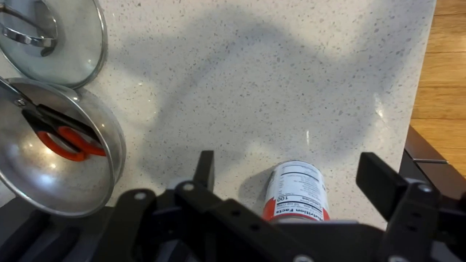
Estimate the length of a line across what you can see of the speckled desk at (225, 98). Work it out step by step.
Physical size ≈ 41.5 cm
Endpoints: (85, 87), (410, 113)
Apparent size = sqrt((410 - 85)^2 + (113 - 87)^2) = 326 px
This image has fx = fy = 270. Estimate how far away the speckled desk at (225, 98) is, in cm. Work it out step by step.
Distance = focal length * physical size / apparent size = 270 * 41.5 / 326 = 34.4 cm
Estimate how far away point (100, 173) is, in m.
0.416
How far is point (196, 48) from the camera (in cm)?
32.0
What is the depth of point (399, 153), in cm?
31.8
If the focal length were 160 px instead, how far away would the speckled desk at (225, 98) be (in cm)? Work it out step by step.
Distance = focal length * physical size / apparent size = 160 * 41.5 / 326 = 20.4 cm
